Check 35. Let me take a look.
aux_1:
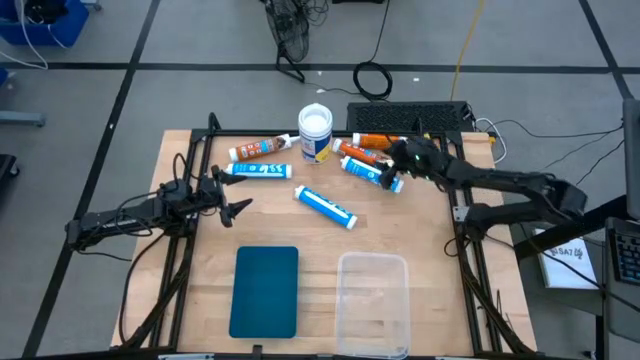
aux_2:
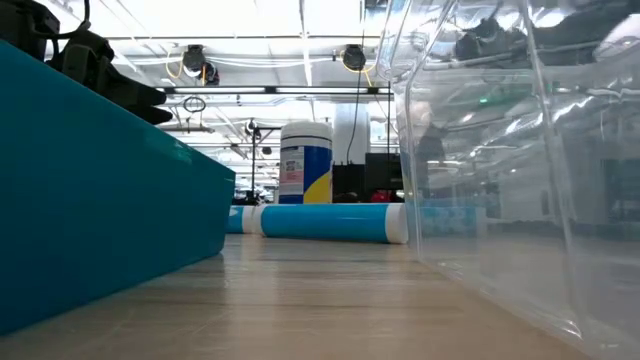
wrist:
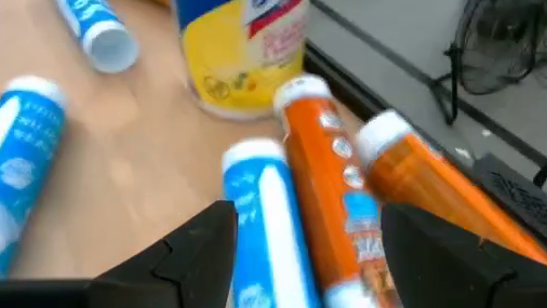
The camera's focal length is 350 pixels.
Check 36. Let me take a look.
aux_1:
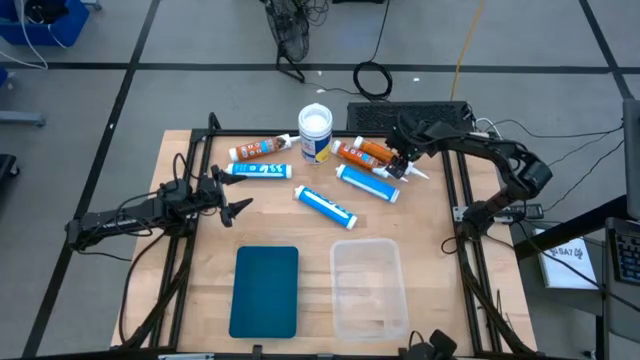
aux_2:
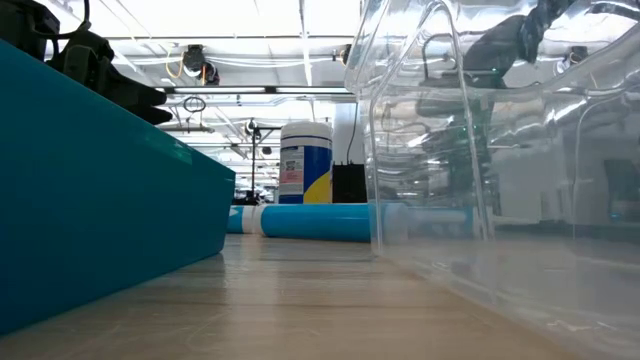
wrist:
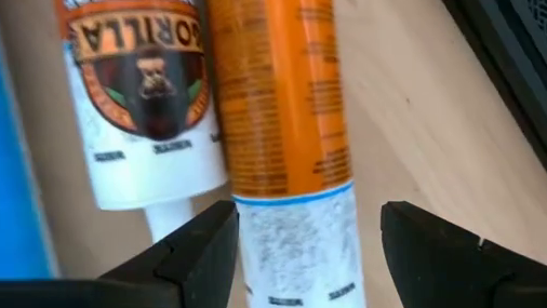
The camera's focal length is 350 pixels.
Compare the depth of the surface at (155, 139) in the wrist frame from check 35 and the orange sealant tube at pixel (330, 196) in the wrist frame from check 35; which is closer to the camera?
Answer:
the orange sealant tube at pixel (330, 196) in the wrist frame from check 35
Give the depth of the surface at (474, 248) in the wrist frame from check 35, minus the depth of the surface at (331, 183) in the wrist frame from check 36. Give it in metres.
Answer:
-0.048 meters
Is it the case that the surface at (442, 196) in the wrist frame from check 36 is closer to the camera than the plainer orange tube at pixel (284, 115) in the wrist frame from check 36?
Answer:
no
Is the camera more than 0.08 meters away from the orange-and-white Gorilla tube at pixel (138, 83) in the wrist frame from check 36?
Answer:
yes
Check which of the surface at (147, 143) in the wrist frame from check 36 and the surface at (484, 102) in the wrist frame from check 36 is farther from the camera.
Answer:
the surface at (484, 102) in the wrist frame from check 36
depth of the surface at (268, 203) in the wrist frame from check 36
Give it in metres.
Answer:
0.115 meters
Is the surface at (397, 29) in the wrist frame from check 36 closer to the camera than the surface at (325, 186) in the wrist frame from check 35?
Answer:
yes
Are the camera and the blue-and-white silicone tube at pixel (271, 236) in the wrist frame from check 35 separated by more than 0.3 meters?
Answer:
no
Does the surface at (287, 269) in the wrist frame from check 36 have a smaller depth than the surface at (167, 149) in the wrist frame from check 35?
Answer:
yes
